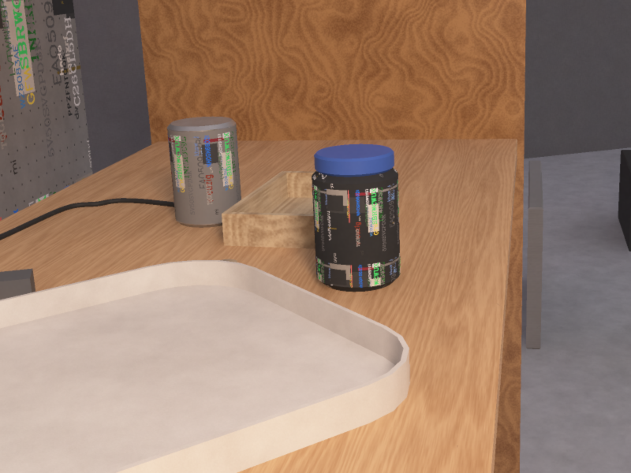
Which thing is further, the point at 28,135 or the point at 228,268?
the point at 28,135

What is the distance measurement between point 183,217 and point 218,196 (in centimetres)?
4.7

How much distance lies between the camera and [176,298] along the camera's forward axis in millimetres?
796

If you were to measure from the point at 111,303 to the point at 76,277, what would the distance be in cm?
9.6

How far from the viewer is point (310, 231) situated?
0.923 m

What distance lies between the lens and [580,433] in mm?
2012

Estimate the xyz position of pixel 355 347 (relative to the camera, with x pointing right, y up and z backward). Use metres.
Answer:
(0.028, -0.079, -0.677)

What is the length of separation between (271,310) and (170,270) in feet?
0.376

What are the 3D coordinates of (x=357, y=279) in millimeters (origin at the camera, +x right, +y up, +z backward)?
(35, -36, -790)

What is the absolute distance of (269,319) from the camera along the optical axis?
29.06 inches

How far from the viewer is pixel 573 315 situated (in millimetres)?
2668

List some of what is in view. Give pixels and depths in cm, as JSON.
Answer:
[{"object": "can", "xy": [203, 169], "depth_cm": 100.1}]

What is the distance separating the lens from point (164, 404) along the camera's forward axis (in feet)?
1.974

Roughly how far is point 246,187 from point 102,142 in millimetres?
3130

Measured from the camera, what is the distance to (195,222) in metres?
1.018

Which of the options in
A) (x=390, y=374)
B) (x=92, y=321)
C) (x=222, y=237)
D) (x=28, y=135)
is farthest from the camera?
(x=28, y=135)

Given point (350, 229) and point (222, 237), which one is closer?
point (350, 229)

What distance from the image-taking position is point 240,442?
0.520m
